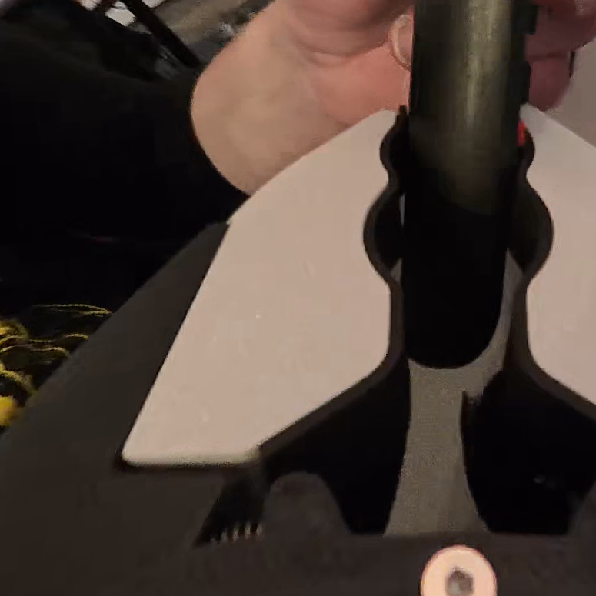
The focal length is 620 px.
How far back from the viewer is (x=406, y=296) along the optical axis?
119 mm

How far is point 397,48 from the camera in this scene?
15.7 centimetres

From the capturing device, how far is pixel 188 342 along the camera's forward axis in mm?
83

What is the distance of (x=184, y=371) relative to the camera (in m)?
0.080

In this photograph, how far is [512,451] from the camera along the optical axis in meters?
0.188
